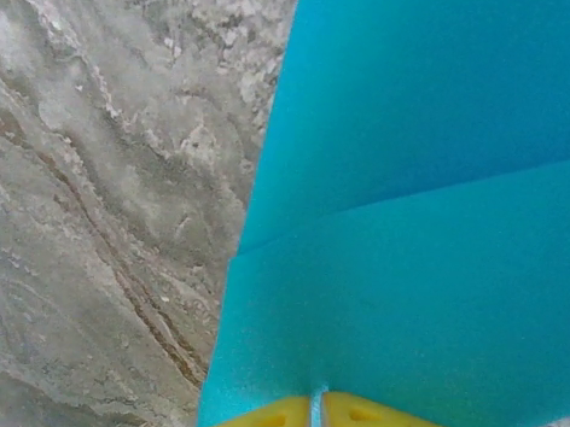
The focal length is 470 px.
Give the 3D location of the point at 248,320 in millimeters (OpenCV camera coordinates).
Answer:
(-7, 20, 88)

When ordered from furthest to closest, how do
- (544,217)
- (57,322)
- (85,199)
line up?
(57,322) > (85,199) > (544,217)

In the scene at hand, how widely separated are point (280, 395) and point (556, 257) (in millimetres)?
56

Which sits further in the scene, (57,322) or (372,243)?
(57,322)

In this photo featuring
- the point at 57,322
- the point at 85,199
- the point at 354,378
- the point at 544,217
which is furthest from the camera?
the point at 57,322

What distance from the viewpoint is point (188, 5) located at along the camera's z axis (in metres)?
0.073

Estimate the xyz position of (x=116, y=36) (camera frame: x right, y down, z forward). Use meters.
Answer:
(-0.028, -0.029, 0.081)

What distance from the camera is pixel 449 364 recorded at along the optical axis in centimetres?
7.1

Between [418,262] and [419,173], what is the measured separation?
1.3 cm

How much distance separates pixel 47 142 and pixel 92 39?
0.027 meters

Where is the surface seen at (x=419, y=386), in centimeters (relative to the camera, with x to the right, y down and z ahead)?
(2.2, 2.9, 7.5)

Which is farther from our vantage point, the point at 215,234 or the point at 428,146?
the point at 215,234

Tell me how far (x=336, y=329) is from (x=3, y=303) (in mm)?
104

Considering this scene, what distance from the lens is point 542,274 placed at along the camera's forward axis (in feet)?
0.201

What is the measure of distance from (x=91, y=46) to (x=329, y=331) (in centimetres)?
6.4

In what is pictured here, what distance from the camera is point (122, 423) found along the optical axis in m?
0.130

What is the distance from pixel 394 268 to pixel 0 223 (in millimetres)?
99

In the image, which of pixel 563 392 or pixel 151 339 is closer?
pixel 563 392

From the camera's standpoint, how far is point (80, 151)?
0.315 feet

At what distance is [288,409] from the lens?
0.264ft

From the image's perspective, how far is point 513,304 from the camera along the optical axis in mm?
64

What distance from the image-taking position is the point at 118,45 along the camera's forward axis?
0.082m

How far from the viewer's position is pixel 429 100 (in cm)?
6.1
